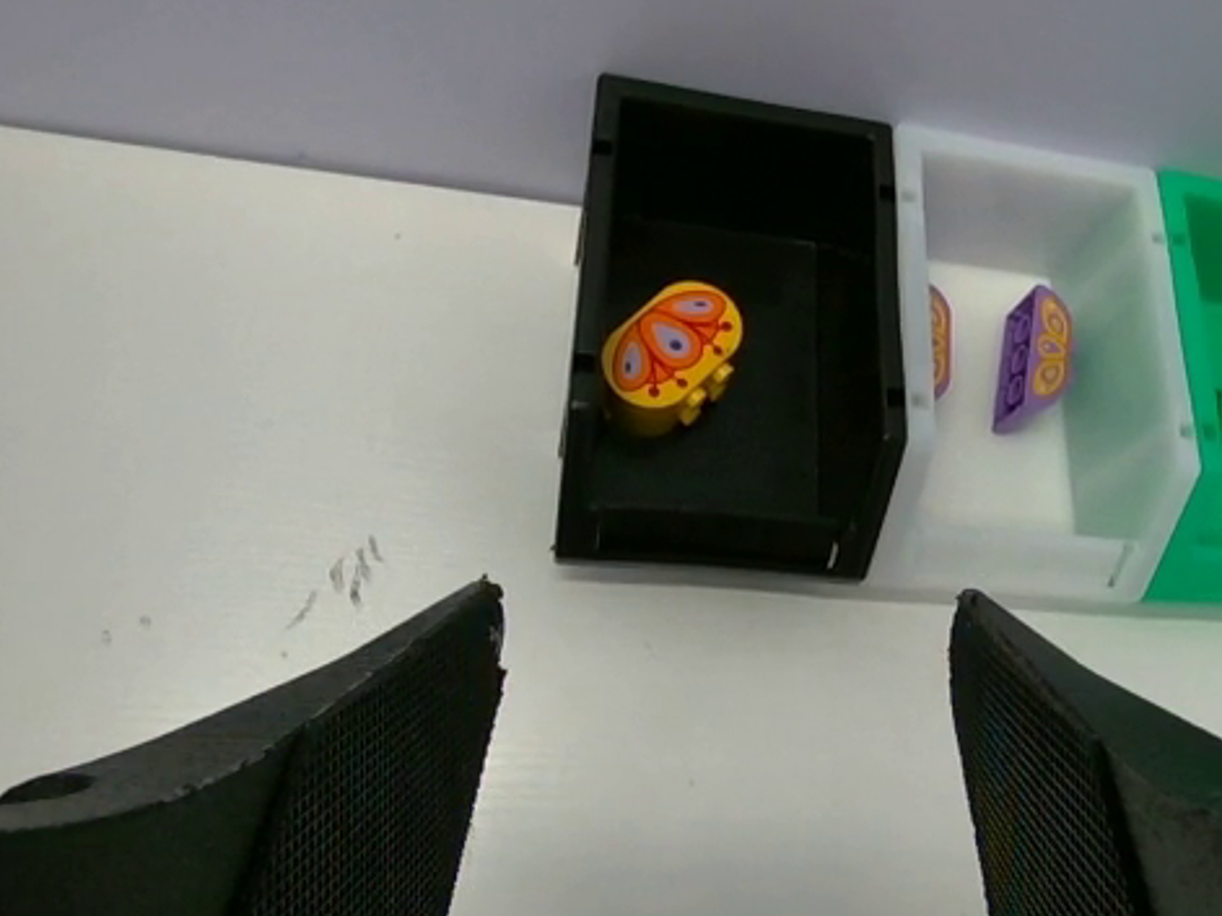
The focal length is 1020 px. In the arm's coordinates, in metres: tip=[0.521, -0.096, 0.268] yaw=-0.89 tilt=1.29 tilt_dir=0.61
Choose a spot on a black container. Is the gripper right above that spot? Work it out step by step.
Black container: pixel (751, 198)
Spot straight below the gripper: (584, 790)
Error right in the image ≈ 0.050 m
Error up in the image ≈ 0.249 m
Image right, in the arm's axes = (cos(yaw), sin(yaw)) = (cos(-0.89), sin(-0.89)) = (0.629, -0.777)
Image up, in the arm's axes = (-sin(yaw), cos(yaw)) = (0.777, 0.629)
Move = error right × image right + error up × image up = 0.050 × (0.629, -0.777) + 0.249 × (0.777, 0.629) = (0.225, 0.118) m
New position = tip + move = (0.521, -0.096) + (0.225, 0.118) = (0.746, 0.022) m
Length of the move = √(0.225² + 0.118²) = 0.254 m
Lined up (within 0.02 m)? 0.254 ≥ 0.02, so no
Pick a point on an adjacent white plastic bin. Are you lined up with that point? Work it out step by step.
Adjacent white plastic bin: pixel (1057, 509)
Spot straight below the gripper: (584, 790)
Error right in the image ≈ 0.201 m
Error up in the image ≈ 0.129 m
Image right, in the arm's axes = (cos(yaw), sin(yaw)) = (cos(-0.89), sin(-0.89)) = (0.629, -0.777)
Image up, in the arm's axes = (-sin(yaw), cos(yaw)) = (0.777, 0.629)
Move = error right × image right + error up × image up = 0.201 × (0.629, -0.777) + 0.129 × (0.777, 0.629) = (0.227, -0.075) m
New position = tip + move = (0.521, -0.096) + (0.227, -0.075) = (0.748, -0.171) m
Length of the move = √(0.227² + (-0.075)²) = 0.239 m
Lined up (within 0.02 m)? 0.239 ≥ 0.02, so no
